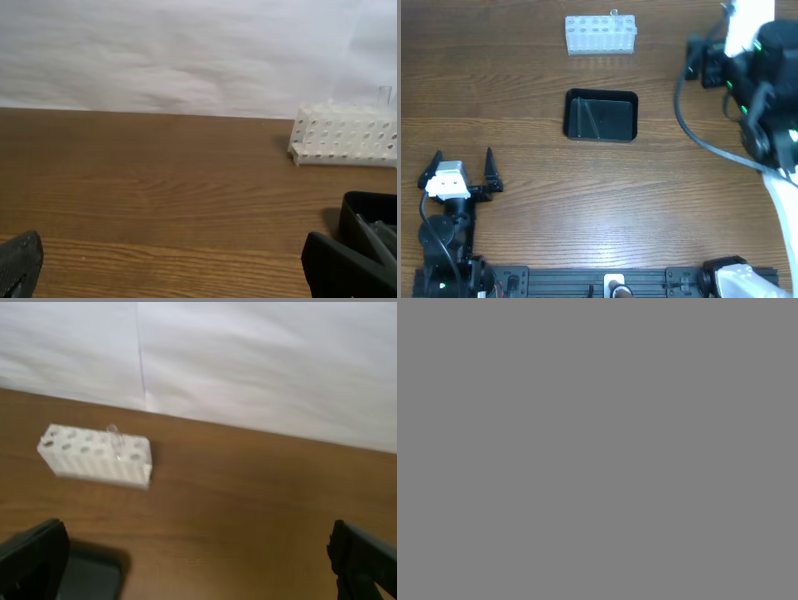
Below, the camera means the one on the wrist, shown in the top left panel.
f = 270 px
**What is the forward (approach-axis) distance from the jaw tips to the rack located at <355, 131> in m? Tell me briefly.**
About 0.332 m.

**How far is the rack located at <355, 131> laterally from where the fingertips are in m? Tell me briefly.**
About 0.286 m to the right.

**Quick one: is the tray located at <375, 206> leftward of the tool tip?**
no

